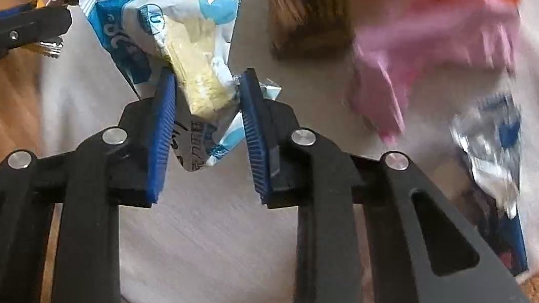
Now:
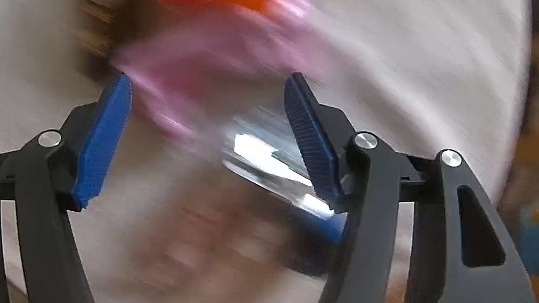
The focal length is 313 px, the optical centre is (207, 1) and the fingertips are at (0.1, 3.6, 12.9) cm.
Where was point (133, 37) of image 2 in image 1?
[340, 10]
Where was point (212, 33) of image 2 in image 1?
[449, 10]
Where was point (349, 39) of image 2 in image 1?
[535, 34]
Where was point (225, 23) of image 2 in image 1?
out of view
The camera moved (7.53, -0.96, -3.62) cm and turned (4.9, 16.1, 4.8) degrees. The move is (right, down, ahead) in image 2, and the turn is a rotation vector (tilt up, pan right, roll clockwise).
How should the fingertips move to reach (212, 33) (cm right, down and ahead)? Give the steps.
Match in image 1: (449, 10)
Lens distortion: too large to triangulate
Depth by eye ≈ 17.4 cm
Right of the camera = (x - centre x) * depth / focal length = (212 - 207) * 17.4 / 313 = 0.3 cm
Down from the camera = (y - centre y) * depth / focal length = (33 - 1) * 17.4 / 313 = 1.8 cm
Offset = (right, down, depth) - fingertips = (0.3, 1.8, 17.4) - (0.1, 3.6, 12.9) = (0.2, -1.8, 4.5) cm
Between the fingers? no
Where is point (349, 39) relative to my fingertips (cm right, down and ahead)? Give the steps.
Match in image 1: (535, 34)
Lens distortion: too large to triangulate
Depth by eye ≈ 20.5 cm
Right of the camera ≈ 10.1 cm
Down from the camera ≈ 2.7 cm
Offset = (right, down, depth) - fingertips = (10.1, 2.7, 20.5) - (0.1, 3.6, 12.9) = (10.0, -0.9, 7.6) cm
Between the fingers? no
